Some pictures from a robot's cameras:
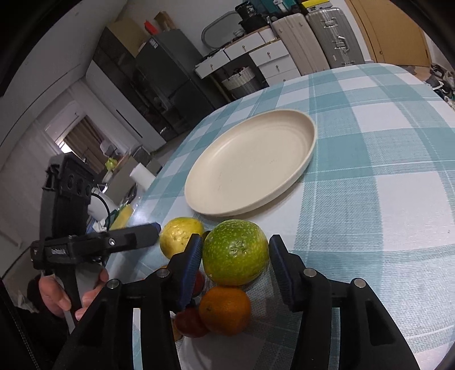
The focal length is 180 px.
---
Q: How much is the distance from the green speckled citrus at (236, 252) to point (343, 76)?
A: 0.434 m
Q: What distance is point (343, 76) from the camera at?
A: 0.273 m
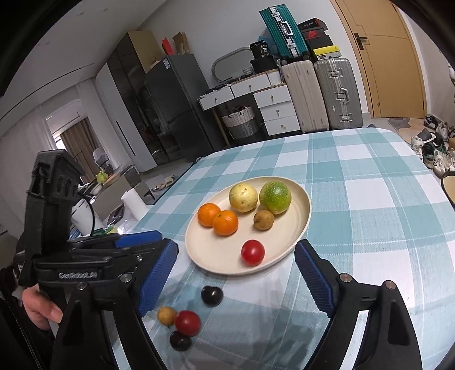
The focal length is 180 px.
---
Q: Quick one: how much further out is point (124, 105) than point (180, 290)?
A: 1.937 m
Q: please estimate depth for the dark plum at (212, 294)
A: 0.172 m
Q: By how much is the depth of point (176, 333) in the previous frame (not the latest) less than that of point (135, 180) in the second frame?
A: 1.462 m
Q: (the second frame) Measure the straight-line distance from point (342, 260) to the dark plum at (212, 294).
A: 0.153 m
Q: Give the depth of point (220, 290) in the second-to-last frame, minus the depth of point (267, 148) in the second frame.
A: -0.392 m
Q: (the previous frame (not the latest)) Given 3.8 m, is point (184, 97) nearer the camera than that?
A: yes
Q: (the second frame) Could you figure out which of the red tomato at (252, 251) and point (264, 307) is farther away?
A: the red tomato at (252, 251)
